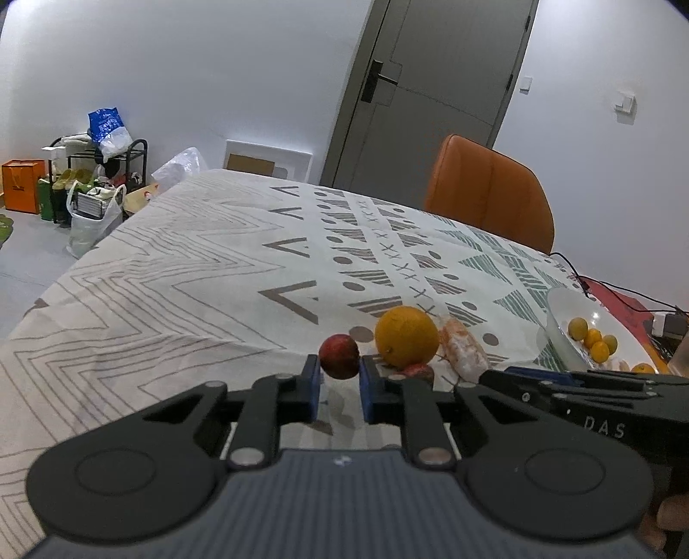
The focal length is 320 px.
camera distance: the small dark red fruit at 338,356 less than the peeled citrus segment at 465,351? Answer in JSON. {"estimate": true}
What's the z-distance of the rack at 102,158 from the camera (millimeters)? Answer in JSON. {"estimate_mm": 1222}
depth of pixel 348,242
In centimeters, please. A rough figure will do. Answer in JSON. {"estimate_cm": 34}
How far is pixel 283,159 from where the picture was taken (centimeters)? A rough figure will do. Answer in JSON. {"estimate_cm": 153}
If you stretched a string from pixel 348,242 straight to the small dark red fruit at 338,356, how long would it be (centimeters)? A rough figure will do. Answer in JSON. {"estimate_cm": 21}
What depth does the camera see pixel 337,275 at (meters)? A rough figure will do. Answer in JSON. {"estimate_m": 0.27}
